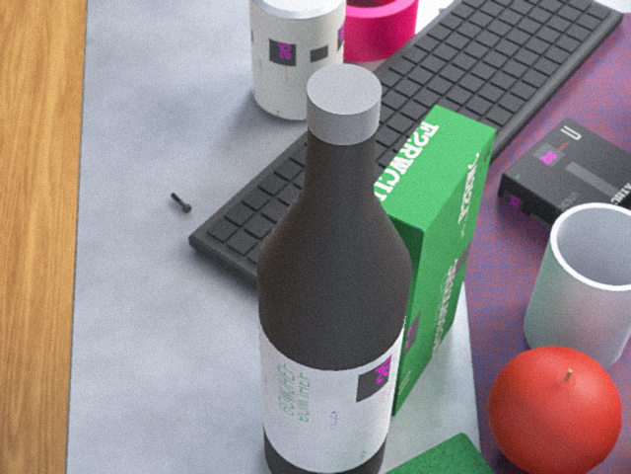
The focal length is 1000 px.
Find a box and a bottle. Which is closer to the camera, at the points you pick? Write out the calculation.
Box: at (567, 175), depth ≈ 74.9 cm
Bottle: at (332, 293), depth ≈ 45.7 cm
Compare the depths: 45.7 < 74.9
Closer to the camera: bottle
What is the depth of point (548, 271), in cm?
62.7
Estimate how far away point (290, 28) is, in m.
0.743
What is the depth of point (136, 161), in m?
0.787
